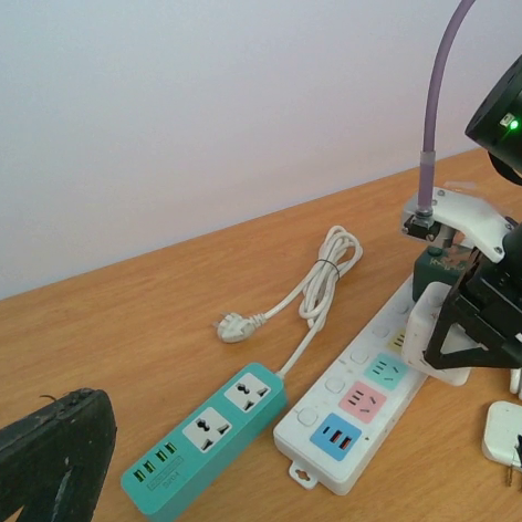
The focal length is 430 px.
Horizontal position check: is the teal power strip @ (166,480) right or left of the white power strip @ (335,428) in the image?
left

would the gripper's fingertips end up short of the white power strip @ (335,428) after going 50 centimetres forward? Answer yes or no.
No

